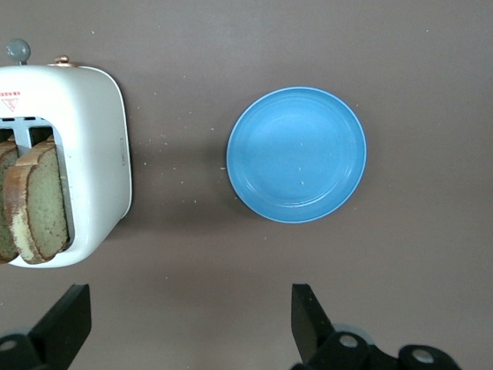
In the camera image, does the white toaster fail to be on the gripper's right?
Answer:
yes
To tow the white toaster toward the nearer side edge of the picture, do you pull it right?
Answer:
no
